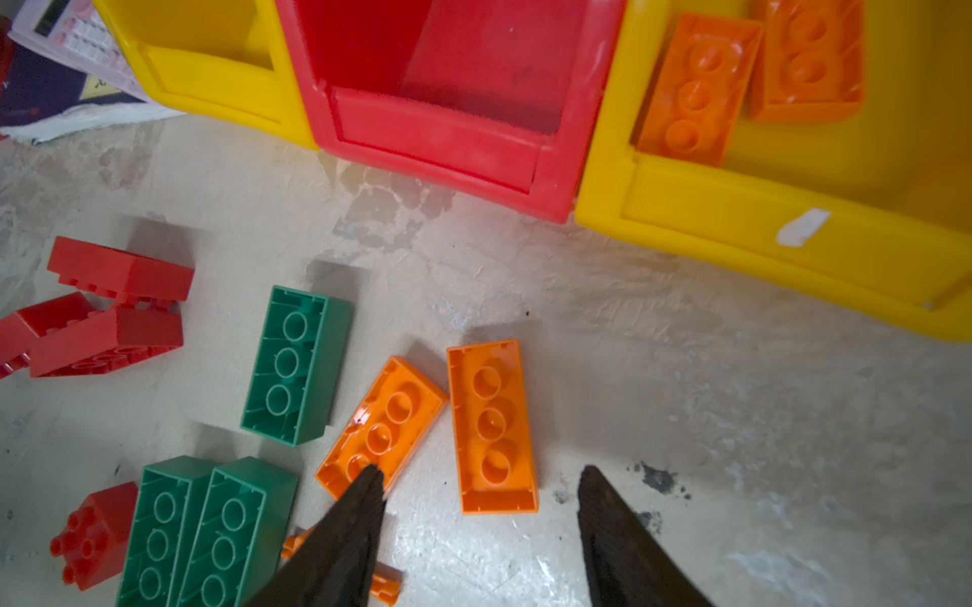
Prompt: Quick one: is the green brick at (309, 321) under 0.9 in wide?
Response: No

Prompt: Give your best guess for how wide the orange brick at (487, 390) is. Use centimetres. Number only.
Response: 3.2

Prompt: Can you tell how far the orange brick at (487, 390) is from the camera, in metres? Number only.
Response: 0.148

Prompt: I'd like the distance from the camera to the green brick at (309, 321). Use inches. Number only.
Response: 6.3

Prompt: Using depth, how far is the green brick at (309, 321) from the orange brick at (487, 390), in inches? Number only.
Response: 3.5

